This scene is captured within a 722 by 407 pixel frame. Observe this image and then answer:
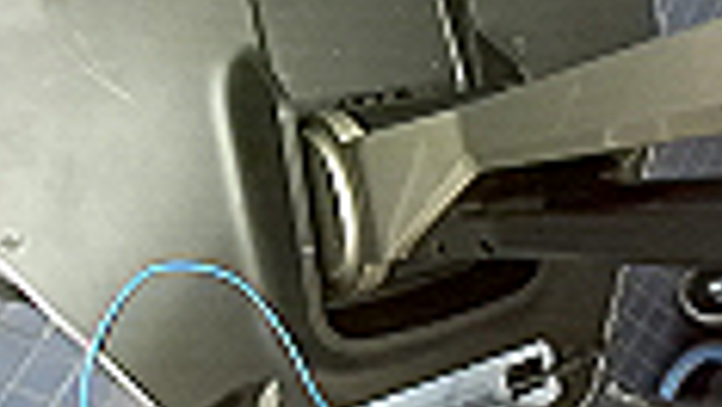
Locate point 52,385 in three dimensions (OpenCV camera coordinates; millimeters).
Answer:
(-360, 213, 628)

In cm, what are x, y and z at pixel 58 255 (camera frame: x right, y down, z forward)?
(-18.9, 3.3, 33.5)

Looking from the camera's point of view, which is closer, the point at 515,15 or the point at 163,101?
the point at 163,101

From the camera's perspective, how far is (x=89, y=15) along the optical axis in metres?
0.350

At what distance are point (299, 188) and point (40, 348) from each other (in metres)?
0.454

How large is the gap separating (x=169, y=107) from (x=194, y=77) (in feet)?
0.091

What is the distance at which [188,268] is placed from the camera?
1.194 ft

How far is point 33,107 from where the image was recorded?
13.14 inches

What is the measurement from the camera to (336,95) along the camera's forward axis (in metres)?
0.448

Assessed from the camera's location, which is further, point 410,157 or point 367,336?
point 367,336

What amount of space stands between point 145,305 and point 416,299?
0.206 metres

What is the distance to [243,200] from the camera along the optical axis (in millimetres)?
379

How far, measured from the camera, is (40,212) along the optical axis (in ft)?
1.090

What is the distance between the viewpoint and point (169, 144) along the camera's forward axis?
0.365m

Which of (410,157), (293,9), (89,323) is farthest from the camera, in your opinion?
(293,9)

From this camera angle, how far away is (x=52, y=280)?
33.3 centimetres

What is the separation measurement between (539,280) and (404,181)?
0.712ft

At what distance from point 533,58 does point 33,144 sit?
40.1 cm

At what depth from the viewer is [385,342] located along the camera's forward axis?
0.400 metres

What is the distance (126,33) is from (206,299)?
186 millimetres

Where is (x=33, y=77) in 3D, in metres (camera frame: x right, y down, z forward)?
(-0.205, -0.079, 0.335)

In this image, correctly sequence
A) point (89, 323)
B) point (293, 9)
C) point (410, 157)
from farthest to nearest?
point (293, 9)
point (89, 323)
point (410, 157)
